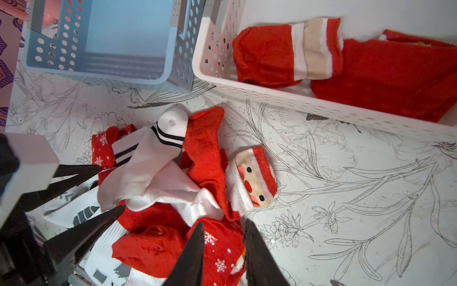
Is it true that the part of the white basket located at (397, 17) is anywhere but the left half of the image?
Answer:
Yes
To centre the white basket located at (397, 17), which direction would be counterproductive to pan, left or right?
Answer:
Left
